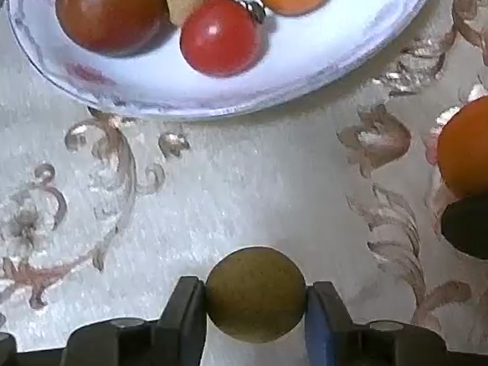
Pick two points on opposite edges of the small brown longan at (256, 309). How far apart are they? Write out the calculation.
Real size ≈ 2.4 cm
Edges: (256, 246), (256, 344)
Apparent size = 344 − 246 = 98 px
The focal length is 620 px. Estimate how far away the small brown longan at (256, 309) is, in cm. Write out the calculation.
Depth = focal length × real size ÷ apparent size = 620 × 2.4 ÷ 98 = 15.2 cm
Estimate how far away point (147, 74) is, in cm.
23.1
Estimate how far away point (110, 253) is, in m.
0.210
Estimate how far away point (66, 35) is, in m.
0.237
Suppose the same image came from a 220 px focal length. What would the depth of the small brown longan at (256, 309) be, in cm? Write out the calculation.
Depth = focal length × real size ÷ apparent size = 220 × 2.4 ÷ 98 = 5.4 cm
